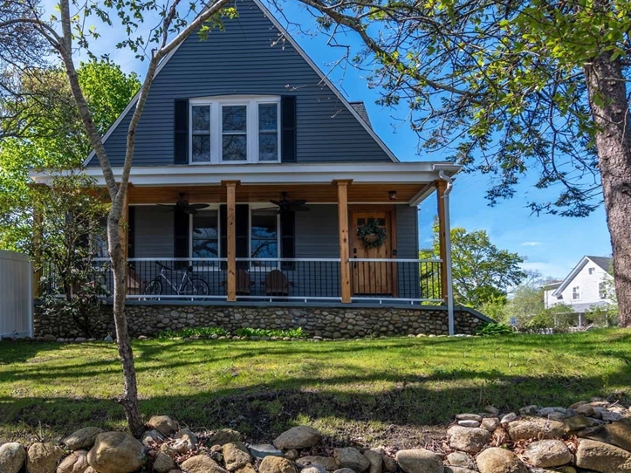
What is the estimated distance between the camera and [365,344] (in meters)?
6.57

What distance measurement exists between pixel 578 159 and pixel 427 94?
3.56 meters

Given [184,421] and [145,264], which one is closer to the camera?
[184,421]

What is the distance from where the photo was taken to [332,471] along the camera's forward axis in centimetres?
315

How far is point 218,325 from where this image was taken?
345 inches

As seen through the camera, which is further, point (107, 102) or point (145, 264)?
point (107, 102)

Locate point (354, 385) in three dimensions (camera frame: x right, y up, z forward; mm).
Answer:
(323, -1255, 4157)

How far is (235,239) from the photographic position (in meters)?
9.72

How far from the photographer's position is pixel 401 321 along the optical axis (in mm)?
8958

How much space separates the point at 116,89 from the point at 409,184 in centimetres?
1595

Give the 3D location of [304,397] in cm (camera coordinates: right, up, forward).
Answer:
(-10, -128, 388)

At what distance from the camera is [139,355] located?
576 cm

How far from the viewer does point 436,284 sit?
43.9 feet

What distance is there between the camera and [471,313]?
9.41 meters

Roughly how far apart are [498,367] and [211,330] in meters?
4.93

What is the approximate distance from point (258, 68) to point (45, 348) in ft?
25.3

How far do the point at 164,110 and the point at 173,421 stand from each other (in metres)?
9.18

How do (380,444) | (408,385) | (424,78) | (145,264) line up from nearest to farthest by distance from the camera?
1. (380,444)
2. (408,385)
3. (424,78)
4. (145,264)

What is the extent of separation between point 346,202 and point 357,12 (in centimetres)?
373

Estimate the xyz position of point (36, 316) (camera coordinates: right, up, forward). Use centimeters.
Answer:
(-495, -141, 832)

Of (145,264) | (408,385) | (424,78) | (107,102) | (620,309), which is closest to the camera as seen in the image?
(408,385)

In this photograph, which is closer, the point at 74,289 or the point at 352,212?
the point at 74,289

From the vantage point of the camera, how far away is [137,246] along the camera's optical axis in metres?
10.9
